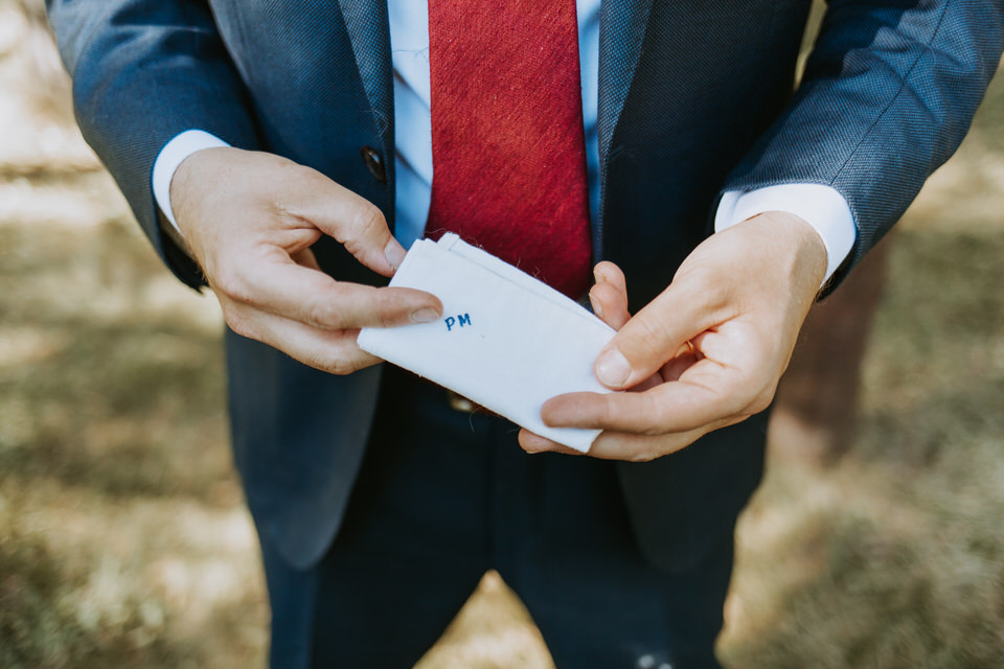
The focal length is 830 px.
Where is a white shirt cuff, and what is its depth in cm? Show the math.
Position in the image: (802, 207)
Opposite edges: (722, 195), (857, 229)
Span in the image = sqrt((857 - 722)^2 + (229 - 195)^2) = 139 px
Actual span: about 8.4 cm
Depth = focal length * actual span / span in the image = 830 * 8.4 / 139 = 50.2 cm
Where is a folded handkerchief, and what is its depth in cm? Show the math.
Position in the image: (494, 336)
Opposite edges: (393, 279), (605, 392)
Span in the image = sqrt((605 - 393)^2 + (392 - 279)^2) = 240 px
Actual span: about 13.1 cm
Depth = focal length * actual span / span in the image = 830 * 13.1 / 240 = 45.3 cm
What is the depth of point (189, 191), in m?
0.498
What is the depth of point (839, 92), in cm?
52.0
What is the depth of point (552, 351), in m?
0.455
